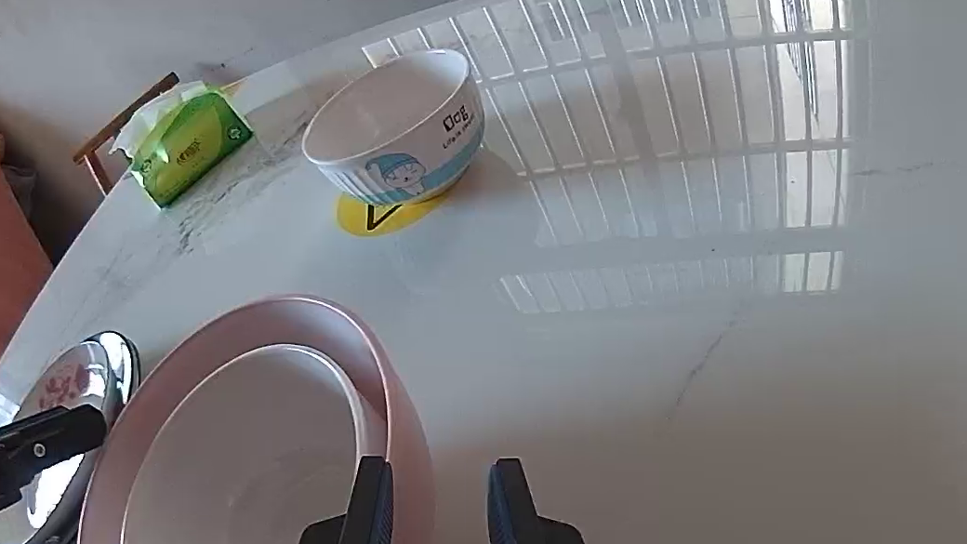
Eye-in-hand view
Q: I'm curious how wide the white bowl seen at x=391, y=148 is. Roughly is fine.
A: roughly 95 mm
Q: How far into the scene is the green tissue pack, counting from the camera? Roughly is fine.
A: It's 522 mm away.
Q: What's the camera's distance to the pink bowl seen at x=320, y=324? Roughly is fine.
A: The depth is 188 mm.
